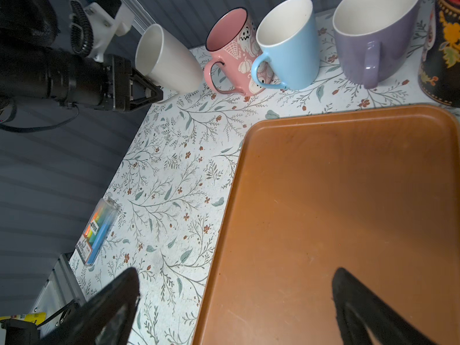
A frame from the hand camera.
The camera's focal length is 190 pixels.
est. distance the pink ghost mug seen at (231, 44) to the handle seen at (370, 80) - 8.0 inches
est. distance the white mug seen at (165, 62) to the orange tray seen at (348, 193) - 12.7 inches
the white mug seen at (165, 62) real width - 3.1 inches
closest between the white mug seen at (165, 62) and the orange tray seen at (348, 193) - the orange tray
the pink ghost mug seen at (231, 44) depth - 12.1 inches
